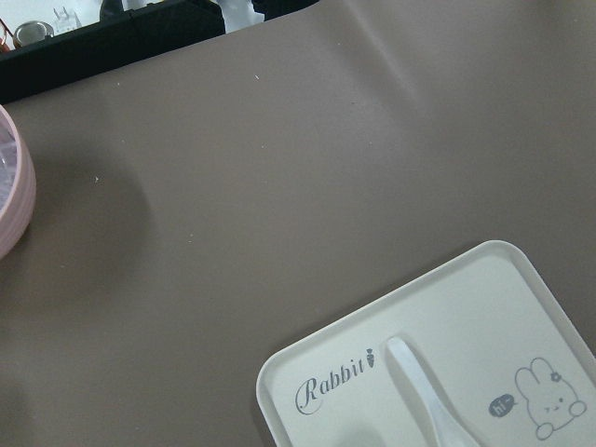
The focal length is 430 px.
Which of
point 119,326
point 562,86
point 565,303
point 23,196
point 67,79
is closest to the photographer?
point 23,196

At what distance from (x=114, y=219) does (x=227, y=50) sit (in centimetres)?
24.5

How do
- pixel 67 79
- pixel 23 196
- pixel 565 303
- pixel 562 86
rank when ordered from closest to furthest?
1. pixel 23 196
2. pixel 565 303
3. pixel 67 79
4. pixel 562 86

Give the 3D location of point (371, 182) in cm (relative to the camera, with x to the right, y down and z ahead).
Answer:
(8.1, -4.9, 48.1)

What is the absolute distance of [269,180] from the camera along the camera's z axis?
47.3cm

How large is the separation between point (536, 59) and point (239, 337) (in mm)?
505

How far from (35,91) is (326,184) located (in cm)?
34.5

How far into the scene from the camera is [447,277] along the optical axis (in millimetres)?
448

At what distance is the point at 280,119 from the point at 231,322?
0.235 metres

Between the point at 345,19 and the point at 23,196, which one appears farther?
the point at 345,19

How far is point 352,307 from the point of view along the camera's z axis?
0.432 m

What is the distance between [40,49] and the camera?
18.76 inches

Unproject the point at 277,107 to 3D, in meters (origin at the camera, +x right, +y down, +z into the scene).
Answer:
(-0.025, -0.138, 0.505)

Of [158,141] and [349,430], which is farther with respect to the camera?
[158,141]

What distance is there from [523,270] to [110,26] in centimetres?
52.9

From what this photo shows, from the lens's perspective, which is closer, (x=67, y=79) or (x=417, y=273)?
(x=417, y=273)

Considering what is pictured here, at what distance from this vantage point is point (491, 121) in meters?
0.518

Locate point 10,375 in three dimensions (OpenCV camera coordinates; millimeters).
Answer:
(-261, 136, 390)

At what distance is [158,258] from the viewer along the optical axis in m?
0.436

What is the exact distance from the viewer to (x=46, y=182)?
45.4 centimetres

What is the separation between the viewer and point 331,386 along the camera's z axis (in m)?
0.404

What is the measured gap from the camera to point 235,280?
0.433 meters

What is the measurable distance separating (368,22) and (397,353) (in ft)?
1.343
